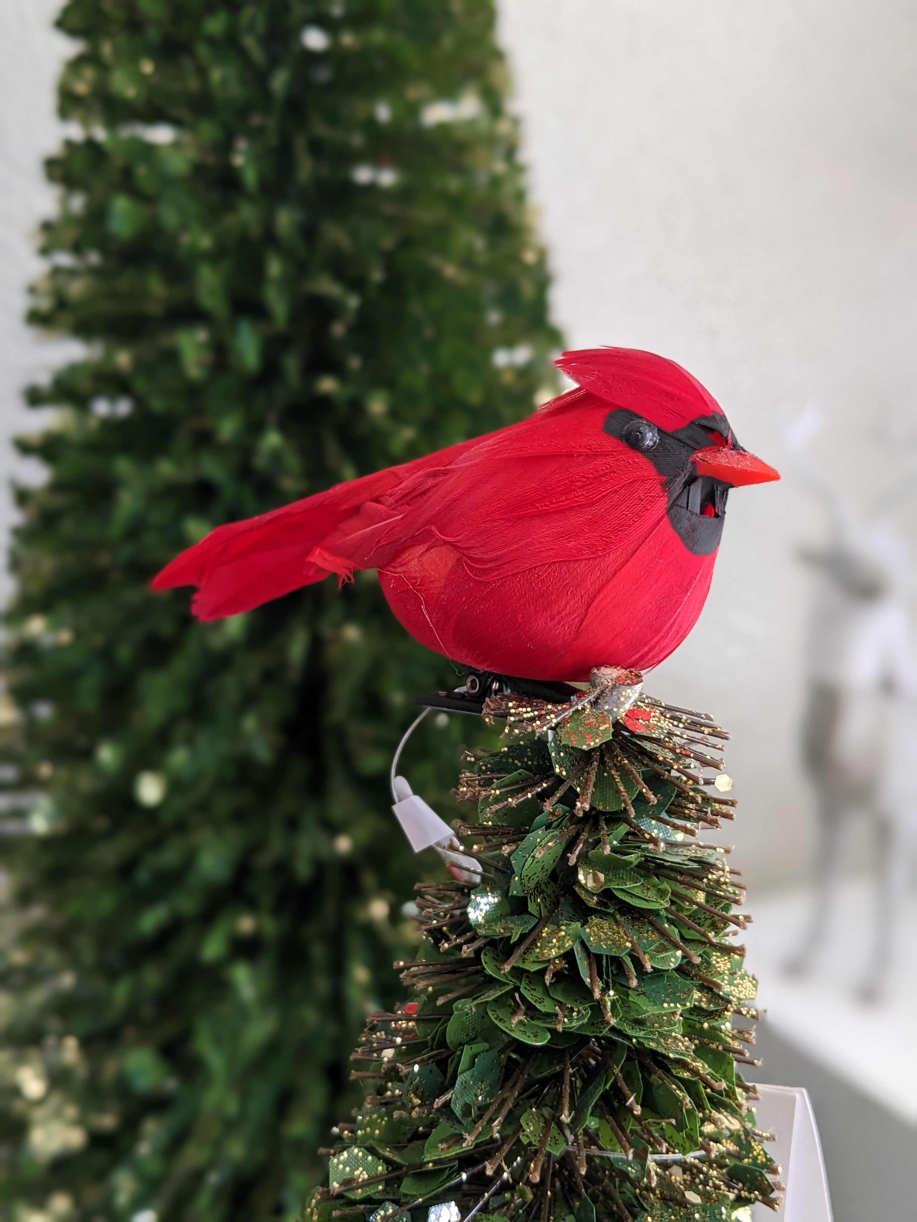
the depth at point <534, 949>, in metres?
0.283 meters.
distance camera the red cardinal ornament
Report lengths in metres.
0.287 meters.
What distance is there between the red cardinal ornament near <520, 529> and point <534, 949>, in metres?
0.091 meters.
what is distance of point <597, 915> to the camera
Report lengths in metres.
0.287 meters.
